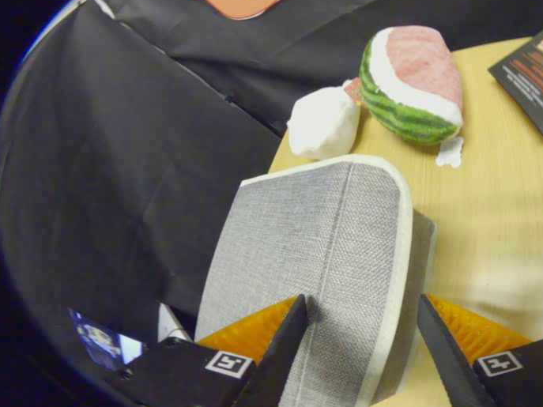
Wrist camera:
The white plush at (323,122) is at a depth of 40.7 cm.
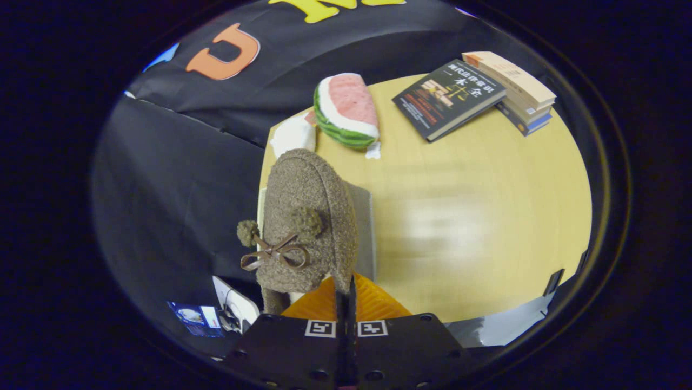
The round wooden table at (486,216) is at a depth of 27.7 cm.
